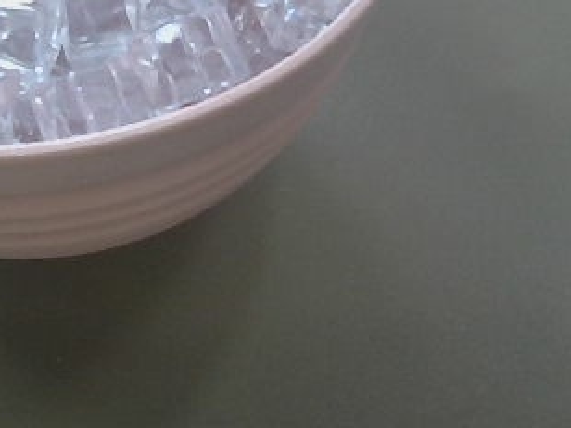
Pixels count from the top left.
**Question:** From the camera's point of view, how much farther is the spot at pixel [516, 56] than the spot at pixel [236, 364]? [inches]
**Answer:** about 3.4 inches

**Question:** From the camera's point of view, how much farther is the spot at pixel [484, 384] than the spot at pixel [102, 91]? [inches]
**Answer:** about 1.7 inches

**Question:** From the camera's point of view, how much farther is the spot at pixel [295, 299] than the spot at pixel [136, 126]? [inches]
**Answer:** about 4.0 inches

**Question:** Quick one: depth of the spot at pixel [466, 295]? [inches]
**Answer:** about 10.6 inches

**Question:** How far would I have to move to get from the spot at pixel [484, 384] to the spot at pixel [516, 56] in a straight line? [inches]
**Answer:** about 5.2 inches

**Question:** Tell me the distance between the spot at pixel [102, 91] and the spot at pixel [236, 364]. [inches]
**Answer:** about 3.3 inches

